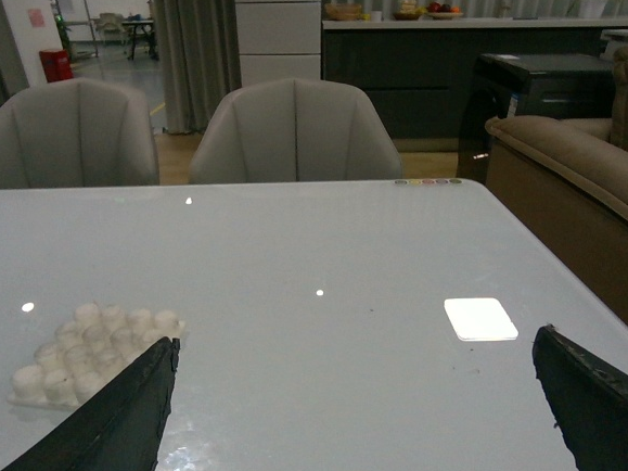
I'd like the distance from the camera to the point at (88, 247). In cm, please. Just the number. 67.1
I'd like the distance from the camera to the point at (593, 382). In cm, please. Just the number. 8.0
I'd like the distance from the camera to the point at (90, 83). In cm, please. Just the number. 104.9
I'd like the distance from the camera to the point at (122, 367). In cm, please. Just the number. 40.4
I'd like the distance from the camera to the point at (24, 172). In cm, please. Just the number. 105.7
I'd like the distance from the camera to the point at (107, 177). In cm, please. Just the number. 104.4
